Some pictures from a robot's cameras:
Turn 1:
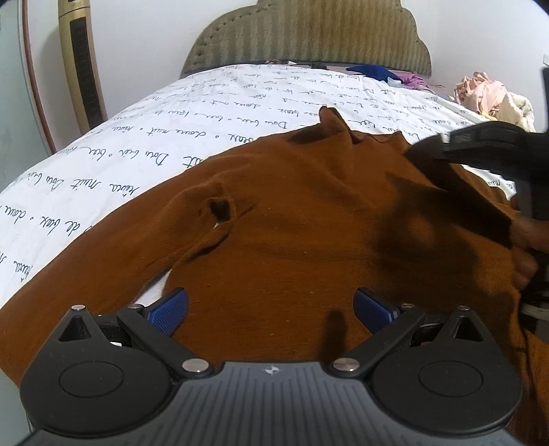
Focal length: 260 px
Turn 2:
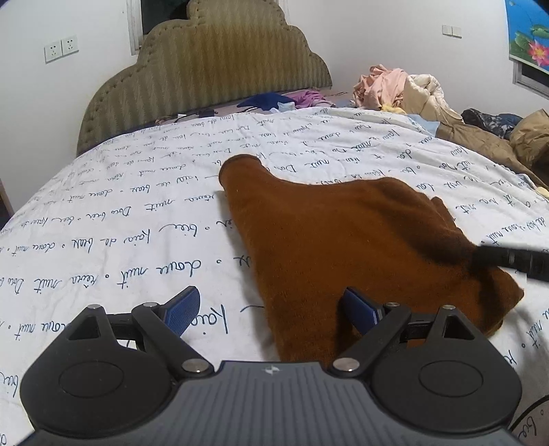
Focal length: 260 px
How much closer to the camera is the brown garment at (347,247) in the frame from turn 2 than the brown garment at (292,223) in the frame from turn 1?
3.1 centimeters
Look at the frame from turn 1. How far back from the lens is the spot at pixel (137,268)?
about 16.8 centimeters
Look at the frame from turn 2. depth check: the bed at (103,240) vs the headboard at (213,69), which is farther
the headboard
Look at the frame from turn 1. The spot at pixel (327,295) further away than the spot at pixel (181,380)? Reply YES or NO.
YES
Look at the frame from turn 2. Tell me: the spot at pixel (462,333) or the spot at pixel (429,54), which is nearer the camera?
the spot at pixel (462,333)
